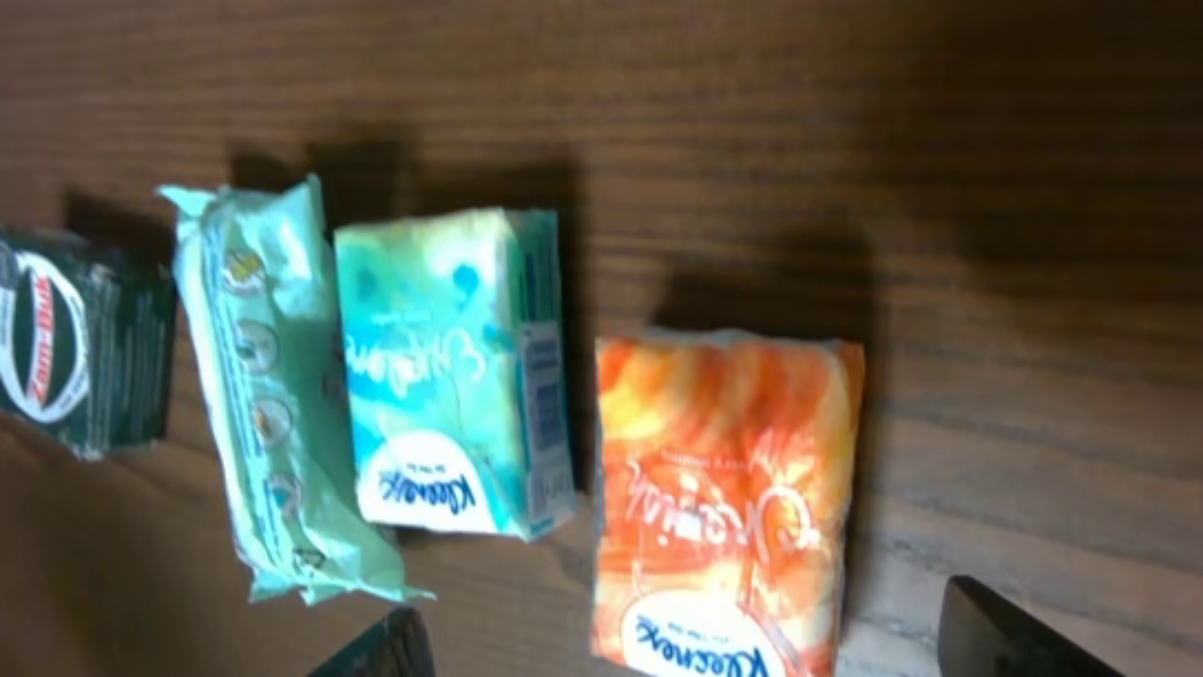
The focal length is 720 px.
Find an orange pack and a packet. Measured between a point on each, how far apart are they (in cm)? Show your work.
Orange pack: pixel (728, 405), depth ~ 13.4 cm
Packet: pixel (253, 251), depth ~ 16.7 cm
Offset across the image ~ 11.4 cm
Depth offset = 16.7 - 13.4 = 3.3 cm
Total distance = sqrt(offset across the image**2 + depth offset**2) = sqrt(11.4**2 + 3.3**2) = 11.9 cm
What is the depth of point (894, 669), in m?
0.159
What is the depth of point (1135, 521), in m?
0.137
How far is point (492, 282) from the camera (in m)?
0.154
